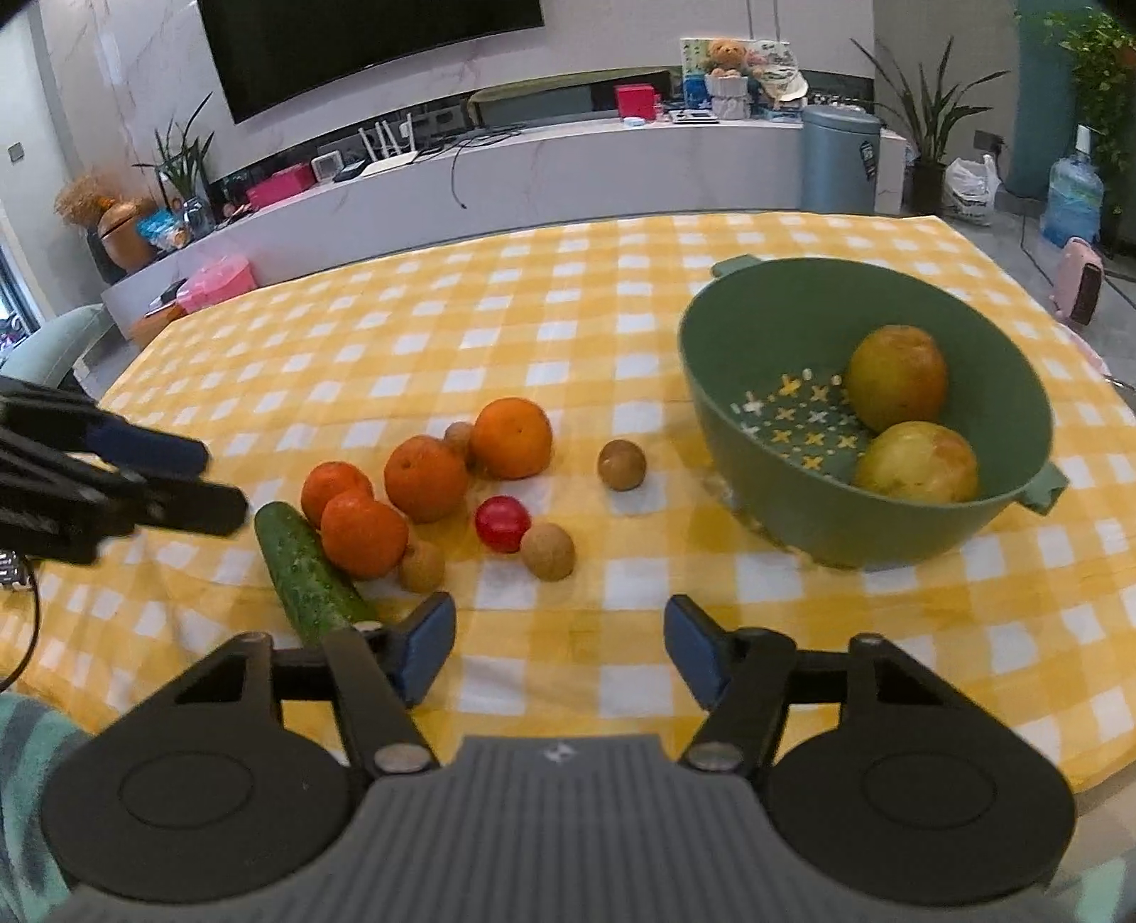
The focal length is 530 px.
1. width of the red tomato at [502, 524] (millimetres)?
28 mm
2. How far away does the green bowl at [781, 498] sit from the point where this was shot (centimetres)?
About 19.8 cm.
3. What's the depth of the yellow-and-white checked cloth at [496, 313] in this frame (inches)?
17.3 in, roughly.
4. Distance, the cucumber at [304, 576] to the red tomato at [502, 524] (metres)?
It's about 0.101 m.
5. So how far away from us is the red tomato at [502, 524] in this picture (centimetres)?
Its depth is about 25.8 cm.
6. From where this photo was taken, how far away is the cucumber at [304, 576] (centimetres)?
Around 23.5 cm.
